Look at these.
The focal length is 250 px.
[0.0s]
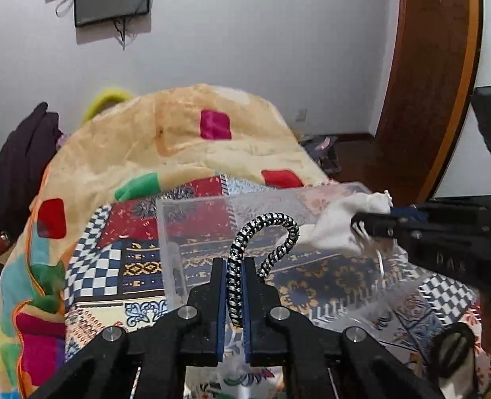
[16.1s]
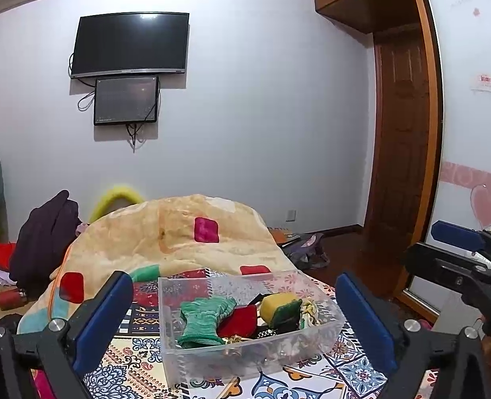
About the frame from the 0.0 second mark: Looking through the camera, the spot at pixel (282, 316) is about 8 cm away.
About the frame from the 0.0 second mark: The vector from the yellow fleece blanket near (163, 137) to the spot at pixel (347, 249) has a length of 51 cm.
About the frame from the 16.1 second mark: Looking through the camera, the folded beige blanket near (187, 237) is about 76 cm away.
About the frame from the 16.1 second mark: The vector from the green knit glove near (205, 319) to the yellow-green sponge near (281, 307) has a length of 10 cm.
